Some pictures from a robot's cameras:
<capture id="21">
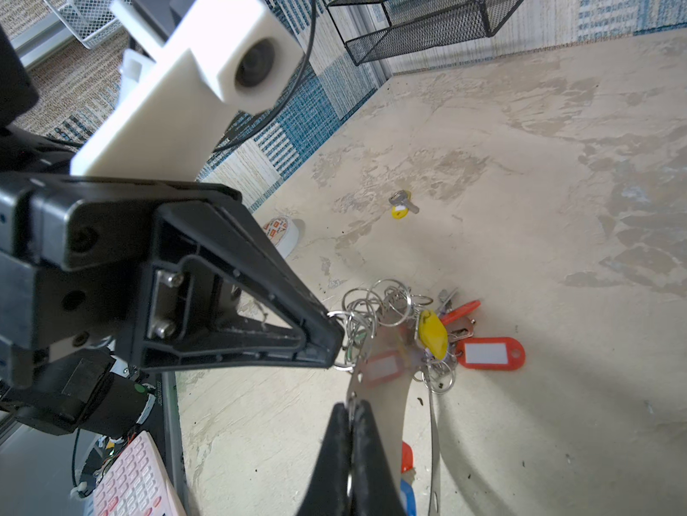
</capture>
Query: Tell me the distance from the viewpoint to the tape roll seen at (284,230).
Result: Roughly 18.3 inches from the viewpoint.
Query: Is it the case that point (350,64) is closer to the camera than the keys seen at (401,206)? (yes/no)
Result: No.
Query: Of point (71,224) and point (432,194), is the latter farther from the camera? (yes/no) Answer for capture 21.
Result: Yes.
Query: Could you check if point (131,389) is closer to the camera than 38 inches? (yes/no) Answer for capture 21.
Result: Yes.
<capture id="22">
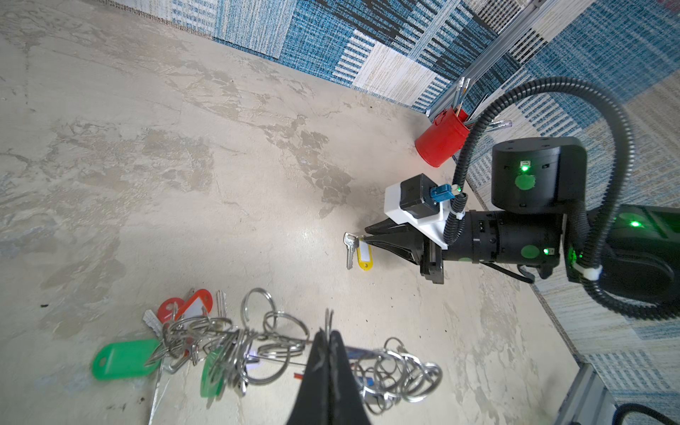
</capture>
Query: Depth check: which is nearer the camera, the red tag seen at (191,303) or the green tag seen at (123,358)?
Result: The green tag, it seems.
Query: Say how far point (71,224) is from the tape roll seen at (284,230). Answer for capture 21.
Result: They're about 15.1 inches apart.
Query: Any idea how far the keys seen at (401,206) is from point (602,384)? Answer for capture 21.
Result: Somewhere around 10.3 inches.
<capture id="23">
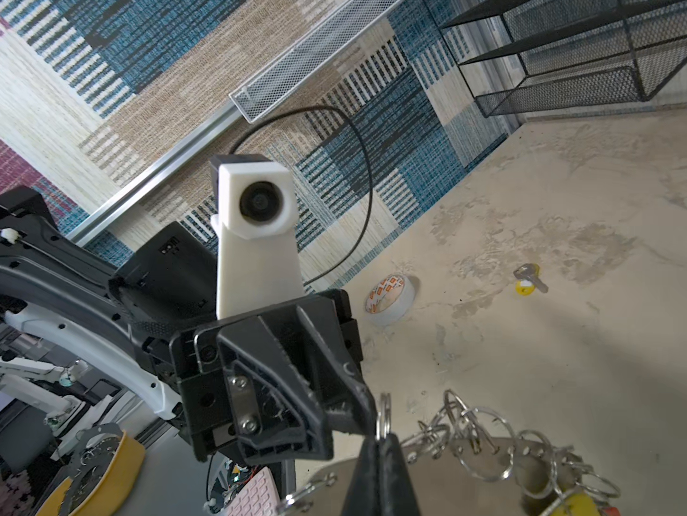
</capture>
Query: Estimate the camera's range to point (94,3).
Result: It's 22.8 inches away.
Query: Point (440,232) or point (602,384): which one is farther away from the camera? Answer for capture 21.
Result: My answer is point (440,232).
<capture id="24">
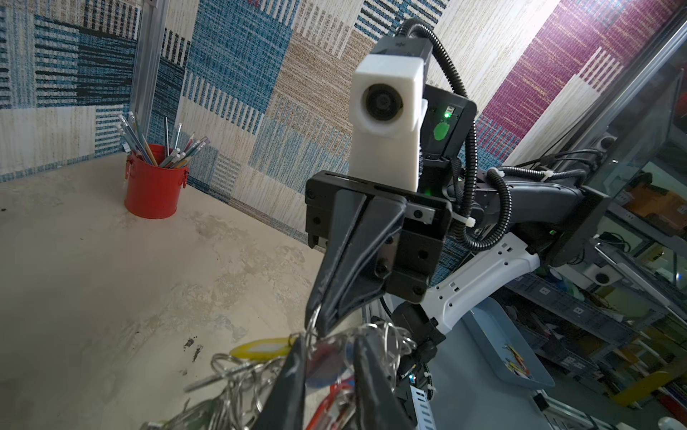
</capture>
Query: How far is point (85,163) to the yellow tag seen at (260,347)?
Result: roughly 26.3 inches
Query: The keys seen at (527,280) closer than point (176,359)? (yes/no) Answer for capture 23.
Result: No.
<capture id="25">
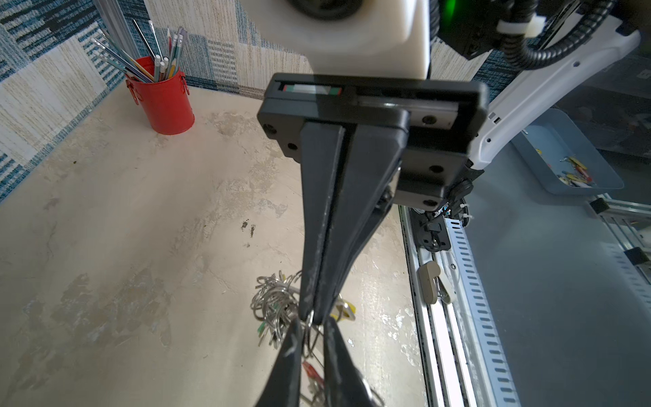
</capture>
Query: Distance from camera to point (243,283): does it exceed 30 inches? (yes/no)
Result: No.
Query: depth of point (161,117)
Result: 18.8 inches, roughly.
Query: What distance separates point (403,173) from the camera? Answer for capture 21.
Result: It's roughly 17.0 inches from the lens.
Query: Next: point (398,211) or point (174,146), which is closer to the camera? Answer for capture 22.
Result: Point (398,211), by the look of it.
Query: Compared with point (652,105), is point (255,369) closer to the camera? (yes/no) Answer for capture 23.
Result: Yes.
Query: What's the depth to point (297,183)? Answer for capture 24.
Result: About 27.4 inches.
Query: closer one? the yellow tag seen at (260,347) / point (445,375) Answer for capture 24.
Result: The yellow tag seen at (260,347), I think.
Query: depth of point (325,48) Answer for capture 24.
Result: It's roughly 21.9 inches from the lens.
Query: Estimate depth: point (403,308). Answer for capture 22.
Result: Looks like 13.5 inches.
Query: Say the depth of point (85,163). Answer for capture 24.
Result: 20.7 inches, roughly.
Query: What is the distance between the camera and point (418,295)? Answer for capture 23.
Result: Depth: 19.9 inches.
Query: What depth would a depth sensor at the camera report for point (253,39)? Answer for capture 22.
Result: About 18.7 inches from the camera.
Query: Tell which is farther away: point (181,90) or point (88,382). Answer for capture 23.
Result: I think point (88,382).
